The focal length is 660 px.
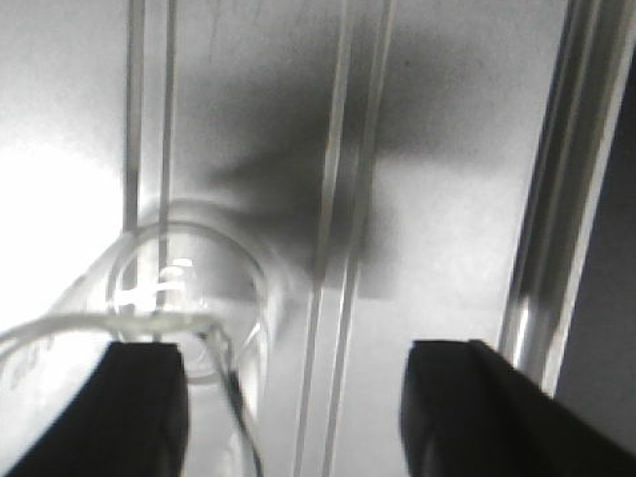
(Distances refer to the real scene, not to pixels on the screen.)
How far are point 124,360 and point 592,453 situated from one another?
0.217 feet

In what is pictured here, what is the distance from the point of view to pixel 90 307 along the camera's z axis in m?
0.16

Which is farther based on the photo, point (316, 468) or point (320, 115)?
point (316, 468)

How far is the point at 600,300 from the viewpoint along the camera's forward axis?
0.522ft

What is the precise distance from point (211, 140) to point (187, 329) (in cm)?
4.6

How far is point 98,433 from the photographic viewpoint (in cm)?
8.5

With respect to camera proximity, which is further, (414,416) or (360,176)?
(360,176)

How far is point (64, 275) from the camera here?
6.12 inches

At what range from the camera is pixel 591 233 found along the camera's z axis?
154mm

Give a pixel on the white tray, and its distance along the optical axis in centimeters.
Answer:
(42, 116), 14.5 centimeters

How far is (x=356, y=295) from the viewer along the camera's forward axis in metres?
0.16

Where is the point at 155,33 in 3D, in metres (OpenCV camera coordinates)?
(-0.035, -0.044, 0.140)

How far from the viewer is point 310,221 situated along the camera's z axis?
15.1 cm

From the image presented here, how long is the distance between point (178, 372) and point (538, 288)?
0.09m

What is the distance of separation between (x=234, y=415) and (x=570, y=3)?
121 mm

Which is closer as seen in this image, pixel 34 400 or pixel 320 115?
pixel 320 115

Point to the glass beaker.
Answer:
(188,283)

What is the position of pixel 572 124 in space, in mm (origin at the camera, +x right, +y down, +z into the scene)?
(55, -25, 144)

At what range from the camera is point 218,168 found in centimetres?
14.7
